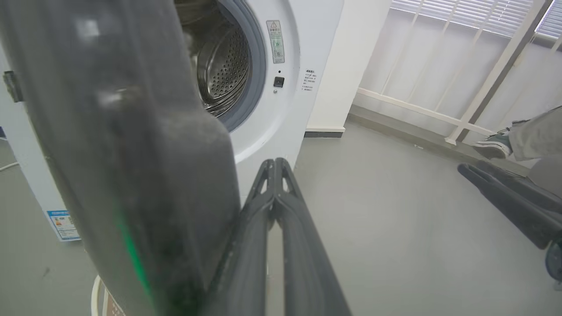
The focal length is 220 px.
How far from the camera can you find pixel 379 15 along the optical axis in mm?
1083

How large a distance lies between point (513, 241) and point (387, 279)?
76.5 cm

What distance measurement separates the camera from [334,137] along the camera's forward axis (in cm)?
141.7

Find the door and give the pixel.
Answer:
(123, 154)

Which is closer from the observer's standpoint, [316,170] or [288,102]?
[288,102]

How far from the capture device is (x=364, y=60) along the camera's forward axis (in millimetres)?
1200

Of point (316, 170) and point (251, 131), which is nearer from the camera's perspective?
point (251, 131)

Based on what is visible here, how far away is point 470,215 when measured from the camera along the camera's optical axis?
1009 mm

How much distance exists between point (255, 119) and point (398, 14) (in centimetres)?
169.4

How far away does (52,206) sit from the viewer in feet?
1.515

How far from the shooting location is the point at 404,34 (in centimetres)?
161.3

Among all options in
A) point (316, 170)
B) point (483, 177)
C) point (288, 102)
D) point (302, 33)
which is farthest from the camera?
point (316, 170)

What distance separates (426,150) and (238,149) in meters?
1.536

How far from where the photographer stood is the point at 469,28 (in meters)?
1.430

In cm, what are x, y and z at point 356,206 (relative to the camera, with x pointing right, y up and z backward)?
(32.2, -23.4, -90.6)

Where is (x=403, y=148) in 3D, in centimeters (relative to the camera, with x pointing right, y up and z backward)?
(85.8, 2.1, -148.7)

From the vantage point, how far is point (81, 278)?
0.484m

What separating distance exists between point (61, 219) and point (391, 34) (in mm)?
2101
